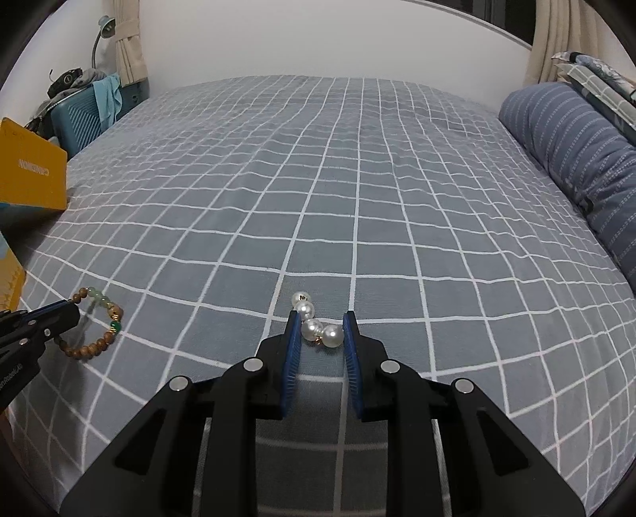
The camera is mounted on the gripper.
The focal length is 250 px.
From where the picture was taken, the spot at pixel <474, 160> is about 38.3 cm away.
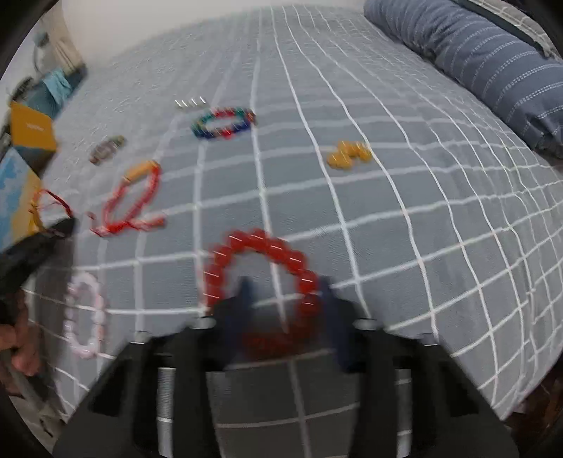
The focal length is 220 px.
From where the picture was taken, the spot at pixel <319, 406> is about 8.8 cm away.
